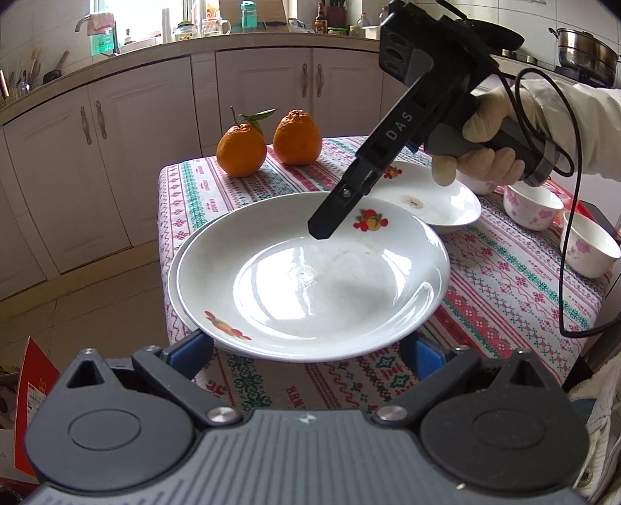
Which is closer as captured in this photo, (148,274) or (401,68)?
(401,68)

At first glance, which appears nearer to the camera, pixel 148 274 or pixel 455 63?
pixel 455 63

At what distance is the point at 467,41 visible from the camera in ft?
0.416

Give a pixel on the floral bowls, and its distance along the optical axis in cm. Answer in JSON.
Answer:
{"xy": [532, 206], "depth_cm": 30.3}

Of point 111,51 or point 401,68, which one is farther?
point 111,51

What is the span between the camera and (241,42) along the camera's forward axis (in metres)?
0.772

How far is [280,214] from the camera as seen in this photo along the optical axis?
9.36 inches

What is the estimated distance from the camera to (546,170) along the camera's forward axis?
17.1cm

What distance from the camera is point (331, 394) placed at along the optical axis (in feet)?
0.573

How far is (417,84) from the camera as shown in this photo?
0.142 metres

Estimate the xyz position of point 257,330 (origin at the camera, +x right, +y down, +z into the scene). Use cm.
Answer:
(-2.8, 3.9, 15.9)

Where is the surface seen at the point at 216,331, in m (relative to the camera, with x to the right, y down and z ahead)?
(-0.043, 0.033, 0.130)

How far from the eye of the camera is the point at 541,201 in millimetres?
349

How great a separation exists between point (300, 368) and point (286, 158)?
356 mm

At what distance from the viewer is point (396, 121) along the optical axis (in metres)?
0.146

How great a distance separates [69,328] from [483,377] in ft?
4.194

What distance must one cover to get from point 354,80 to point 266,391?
50.59 inches

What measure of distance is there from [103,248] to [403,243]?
1.189 m
